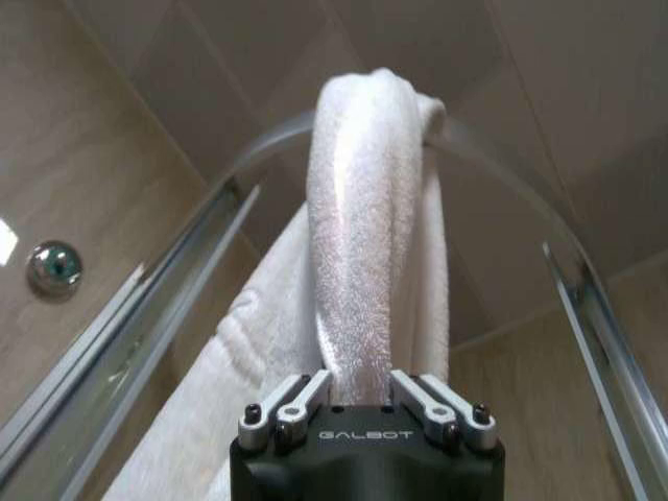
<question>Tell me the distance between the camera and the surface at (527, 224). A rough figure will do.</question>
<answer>921 mm</answer>
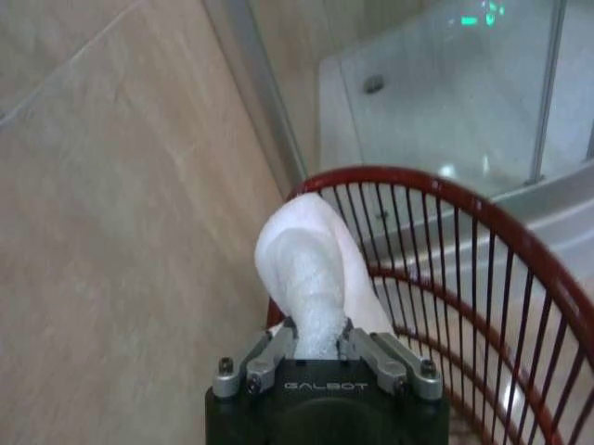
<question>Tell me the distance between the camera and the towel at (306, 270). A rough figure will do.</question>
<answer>184 mm</answer>
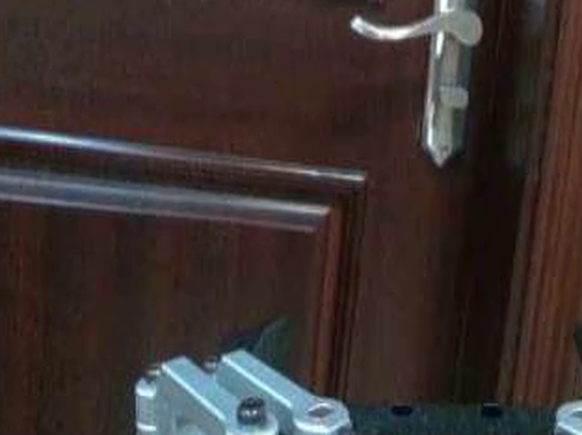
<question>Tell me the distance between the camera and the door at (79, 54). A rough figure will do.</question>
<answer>544 mm</answer>
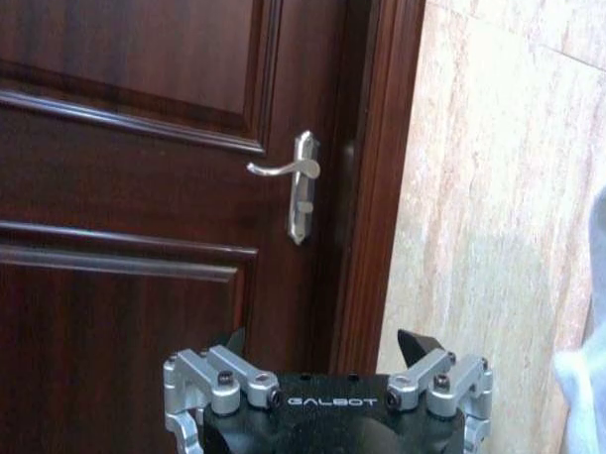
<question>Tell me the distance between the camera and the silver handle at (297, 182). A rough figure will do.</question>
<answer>542 mm</answer>
